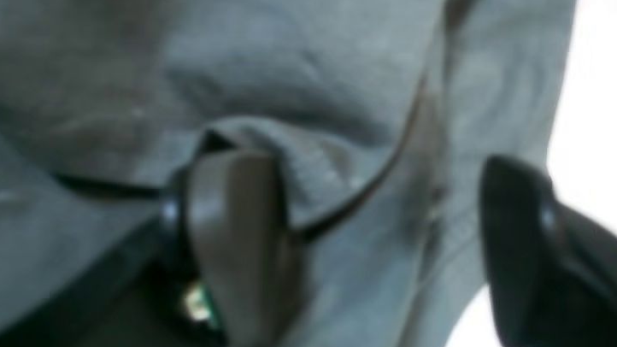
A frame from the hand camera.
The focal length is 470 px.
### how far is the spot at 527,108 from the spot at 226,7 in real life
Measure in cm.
9 centimetres

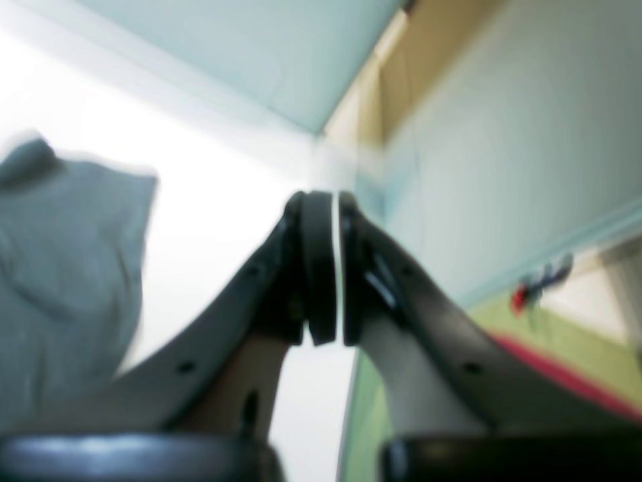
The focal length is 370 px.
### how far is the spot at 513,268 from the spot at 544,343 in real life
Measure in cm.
48 centimetres

